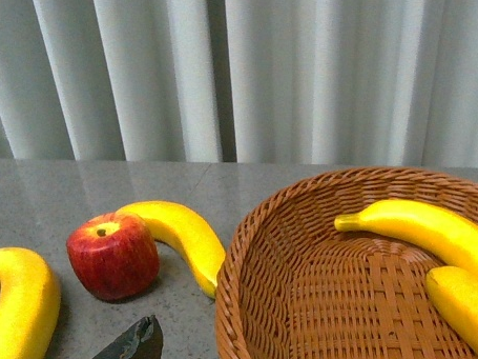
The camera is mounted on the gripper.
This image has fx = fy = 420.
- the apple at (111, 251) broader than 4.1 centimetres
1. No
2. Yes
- 2
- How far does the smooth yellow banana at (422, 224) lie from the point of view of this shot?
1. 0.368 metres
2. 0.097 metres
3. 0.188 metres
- 1
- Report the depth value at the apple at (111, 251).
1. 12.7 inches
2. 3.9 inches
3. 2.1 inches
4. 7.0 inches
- 1
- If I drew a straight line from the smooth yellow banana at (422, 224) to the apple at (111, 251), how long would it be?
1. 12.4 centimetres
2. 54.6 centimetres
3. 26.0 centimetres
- 3
